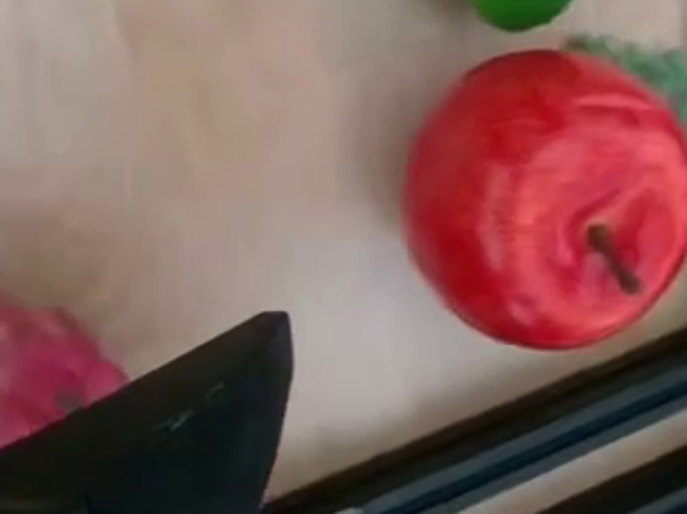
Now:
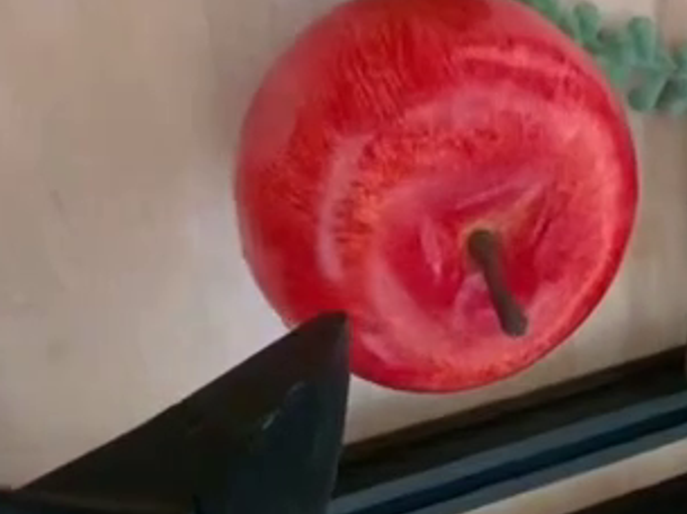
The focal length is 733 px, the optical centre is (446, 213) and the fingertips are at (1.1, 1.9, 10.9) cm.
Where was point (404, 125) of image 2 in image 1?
[542, 156]
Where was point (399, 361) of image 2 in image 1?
[548, 325]
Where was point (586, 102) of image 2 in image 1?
[660, 126]
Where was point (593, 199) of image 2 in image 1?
[671, 195]
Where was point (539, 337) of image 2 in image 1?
[644, 296]
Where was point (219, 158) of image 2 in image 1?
[371, 194]
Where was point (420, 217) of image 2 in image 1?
[556, 220]
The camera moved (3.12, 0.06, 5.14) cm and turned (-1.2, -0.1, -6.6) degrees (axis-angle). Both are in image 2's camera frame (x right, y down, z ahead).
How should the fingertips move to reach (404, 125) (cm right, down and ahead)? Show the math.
Match in image 1: (542, 156)
Lens distortion: small
With the camera's turn undone = (542, 156) rotated by (1.2, 0.1, 6.6) degrees = (550, 152)
Disparity in x = 550 - 404 = 146 px
Pixels from centre = 550 - 446 = 104 px
Depth = (focal length * move right - pixels from centre * move ahead) / disparity = (733 * 3.12 - 104 * 5.14) / 146 = (2286.96 - 534.56) / 146 = 1752.4 / 146 = 12.0 cm
Right of the camera = (x - centre x) * depth / focal length = (404 - 446) * 12.0 / 733 = -0.7 cm
Down from the camera = (y - centre y) * depth / focal length = (125 - 213) * 12.0 / 733 = -1.4 cm
From the fingertips = (right, down, depth) - fingertips = (-0.7, -1.4, 12.0) - (1.1, 1.9, 10.9) = (-1.8, -3.3, 1.1) cm
Between the fingers? no
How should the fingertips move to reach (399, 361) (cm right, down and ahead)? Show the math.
Match in image 1: (548, 325)
Lens distortion: small
With the camera's turn undone = (548, 325) rotated by (1.2, 0.1, 6.6) degrees = (536, 320)
Disparity in x = 536 - 399 = 137 px
Pixels from centre = 536 - 446 = 90 px
Depth = (focal length * move right - pixels from centre * move ahead) / disparity = (733 * 3.12 - 90 * 5.14) / 137 = (2286.96 - 462.6) / 137 = 1824.36 / 137 = 13.3 cm
Right of the camera = (x - centre x) * depth / focal length = (399 - 446) * 13.3 / 733 = -0.9 cm
Down from the camera = (y - centre y) * depth / focal length = (361 - 213) * 13.3 / 733 = 2.7 cm
From the fingertips = (right, down, depth) - fingertips = (-0.9, 2.7, 13.3) - (1.1, 1.9, 10.9) = (-2.0, 0.8, 2.4) cm
Between the fingers? no
